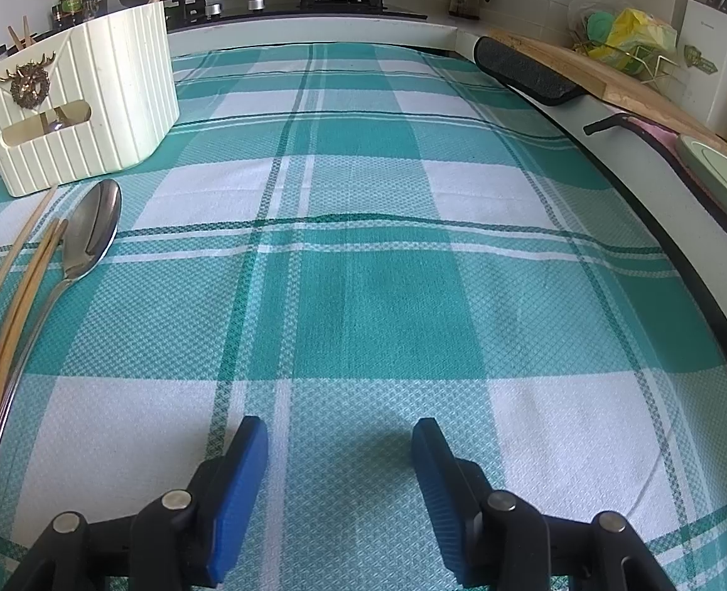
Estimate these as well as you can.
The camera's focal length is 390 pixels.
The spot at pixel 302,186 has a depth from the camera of 225 mm.
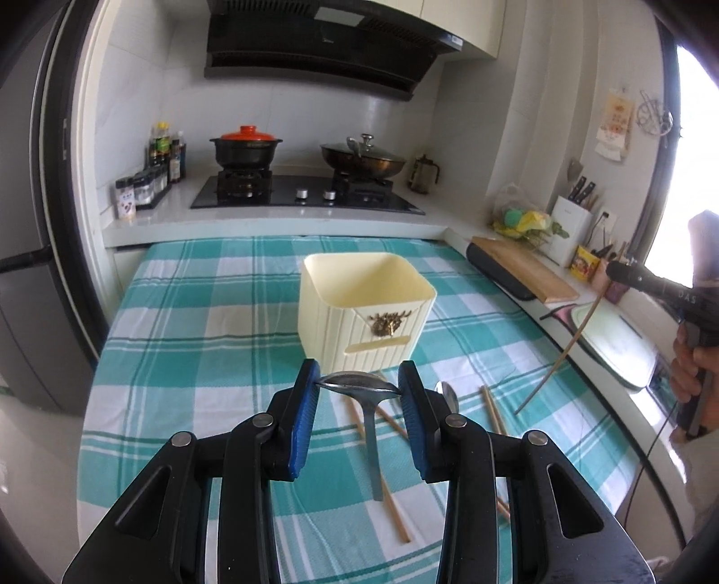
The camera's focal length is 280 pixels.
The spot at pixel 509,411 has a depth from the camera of 362 mm.
